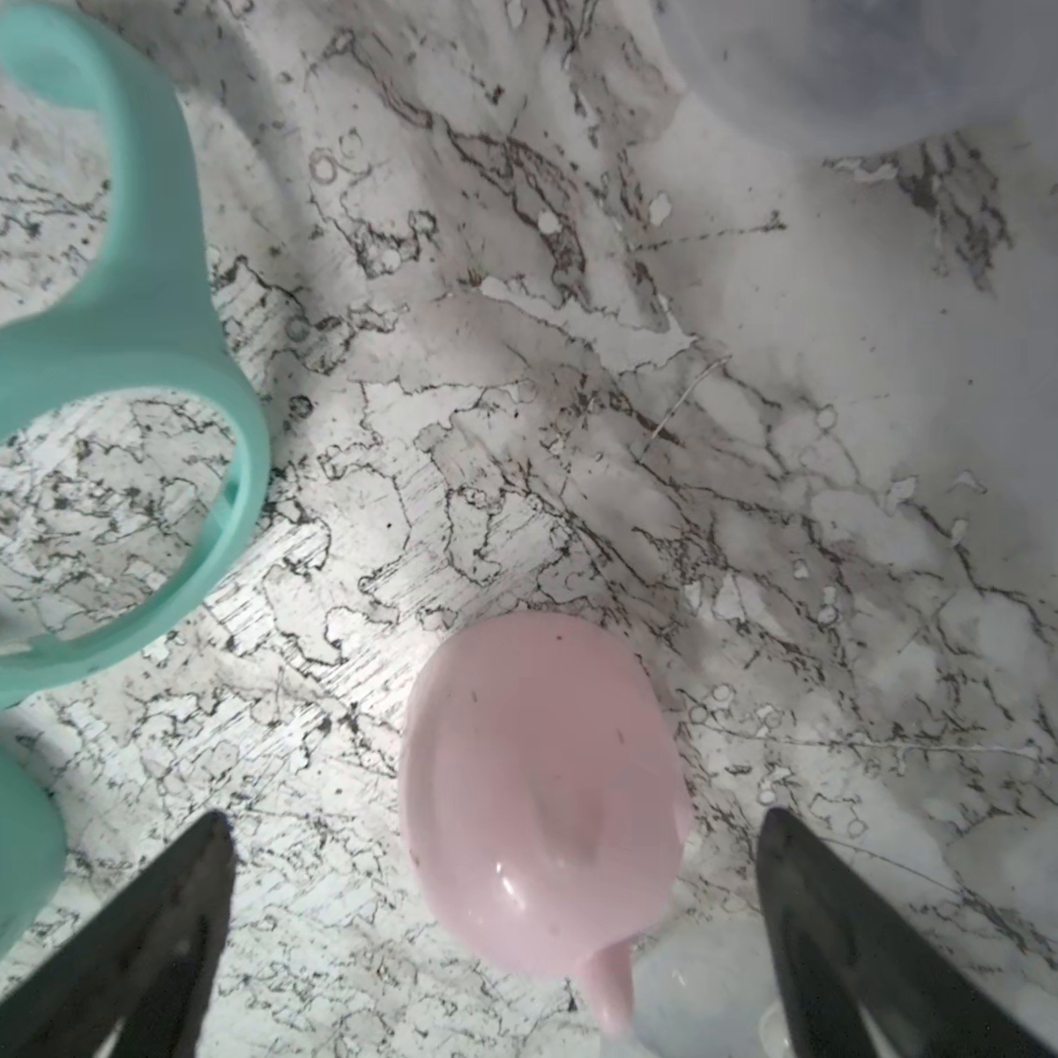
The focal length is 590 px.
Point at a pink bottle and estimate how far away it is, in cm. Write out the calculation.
Position in the image: (546, 802)
Opposite edges: (401, 766), (680, 853)
Size in the image = √((680 - 401)² + (853 - 766)²) = 292 px
Actual size ≈ 5.8 cm
Distance from the camera = focal length · actual size / size in the image = 590 · 5.8 / 292 = 11.7 cm
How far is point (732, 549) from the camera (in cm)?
14.6
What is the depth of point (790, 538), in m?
0.15
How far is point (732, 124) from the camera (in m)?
0.12
